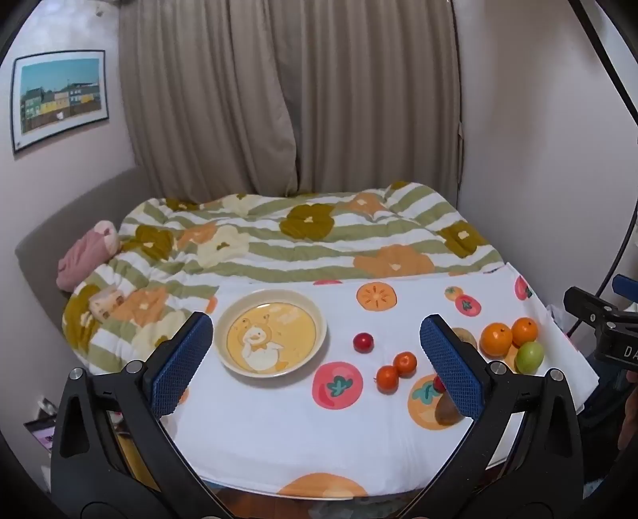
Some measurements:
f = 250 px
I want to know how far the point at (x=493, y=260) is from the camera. 72.2 cm.
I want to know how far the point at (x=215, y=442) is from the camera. 24.2 cm.
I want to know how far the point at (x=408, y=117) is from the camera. 124.0 cm.
